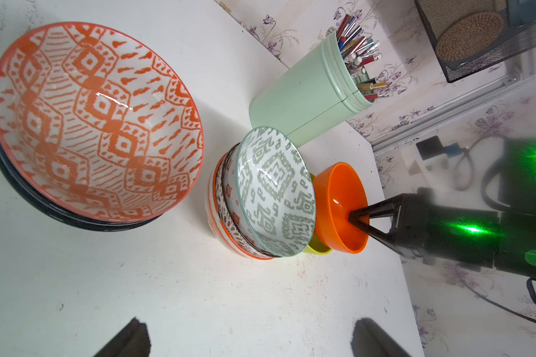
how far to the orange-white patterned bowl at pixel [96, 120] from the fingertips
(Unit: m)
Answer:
Looks like 0.179 metres.
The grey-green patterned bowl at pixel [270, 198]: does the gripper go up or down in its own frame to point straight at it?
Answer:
Move down.
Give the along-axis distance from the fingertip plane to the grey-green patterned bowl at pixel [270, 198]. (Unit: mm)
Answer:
It's 192 millimetres.
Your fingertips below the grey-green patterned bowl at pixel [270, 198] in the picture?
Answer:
Yes.
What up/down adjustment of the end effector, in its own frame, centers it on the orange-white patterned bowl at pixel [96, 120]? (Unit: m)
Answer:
The gripper should go 0.048 metres up.
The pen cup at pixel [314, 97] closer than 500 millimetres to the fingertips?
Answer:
Yes
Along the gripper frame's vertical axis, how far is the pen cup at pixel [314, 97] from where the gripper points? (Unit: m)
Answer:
The gripper should go 0.043 metres up.
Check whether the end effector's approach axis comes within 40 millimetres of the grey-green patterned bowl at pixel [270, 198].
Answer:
No
